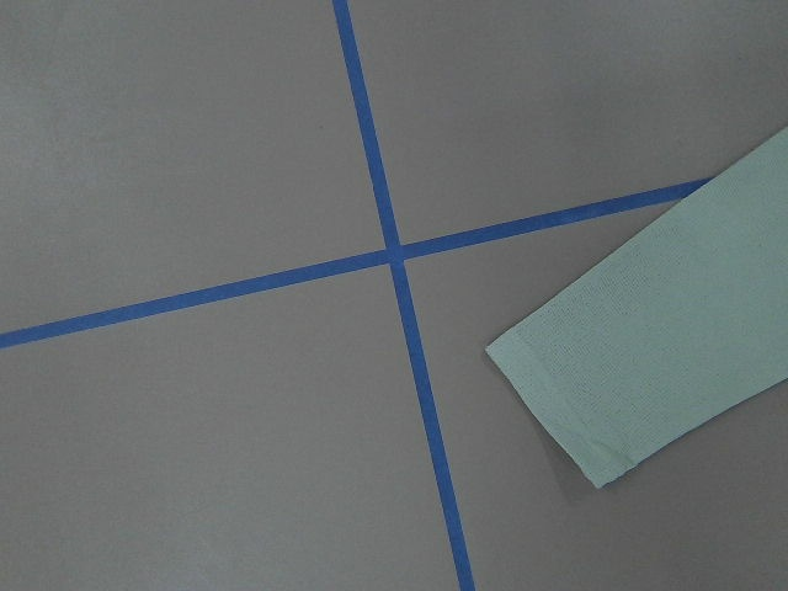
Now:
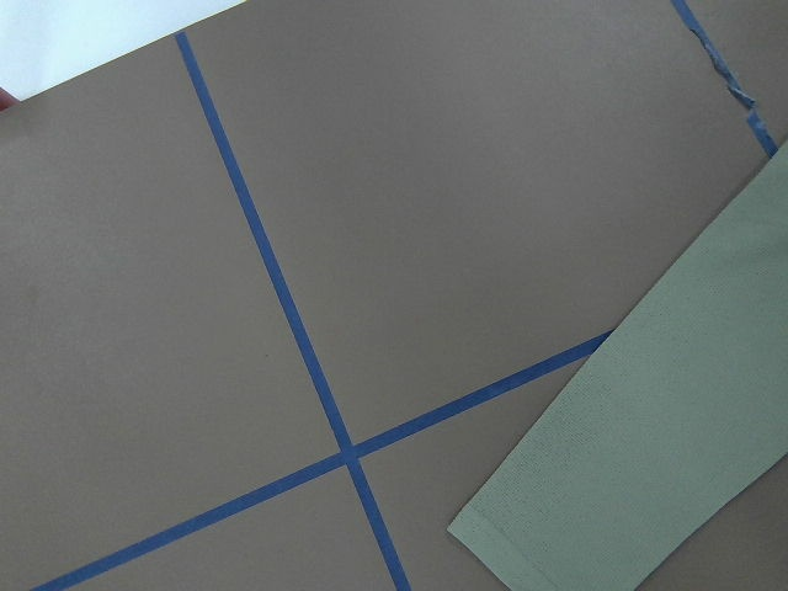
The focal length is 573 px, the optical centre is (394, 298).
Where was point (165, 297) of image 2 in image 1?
[217, 40]
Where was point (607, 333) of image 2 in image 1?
[705, 180]
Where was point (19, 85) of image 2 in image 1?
out of view
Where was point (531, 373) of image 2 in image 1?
[611, 206]
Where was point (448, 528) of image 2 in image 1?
[487, 349]
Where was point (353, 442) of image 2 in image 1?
[402, 242]
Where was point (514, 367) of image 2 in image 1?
[594, 195]
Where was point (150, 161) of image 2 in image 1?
out of view
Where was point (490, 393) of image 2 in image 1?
[562, 218]
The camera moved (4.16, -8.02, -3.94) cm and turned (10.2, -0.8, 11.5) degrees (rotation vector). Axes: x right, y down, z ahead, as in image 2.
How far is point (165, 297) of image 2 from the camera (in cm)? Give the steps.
Same point in image 1: (217, 40)
Lens distortion: small
With the camera's turn undone = (217, 40) rotated by (-10.2, 0.8, -11.5) degrees = (200, 191)
Parallax in y = 191 - 297 = -106 px
Pixels from centre = 191 - 298 = -107 px
Depth = (focal length · move down - pixels from centre · move ahead) / parallax = (573 · (-8.02) - (-107) · (-3.94)) / (-106) = (-4595.46 - 421.58) / (-106) = -5017.04 / (-106) = 47.3 cm
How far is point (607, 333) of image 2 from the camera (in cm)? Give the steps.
Same point in image 1: (705, 180)
Lens distortion: small
With the camera's turn undone = (705, 180) rotated by (-10.2, 0.8, -11.5) degrees = (687, 224)
Parallax in y = 224 - 333 = -109 px
Pixels from centre = 224 - 298 = -74 px
Depth = (focal length · move down - pixels from centre · move ahead) / parallax = (573 · (-8.02) - (-74) · (-3.94)) / (-109) = (-4595.46 - 291.56) / (-109) = -4887.02 / (-109) = 44.8 cm
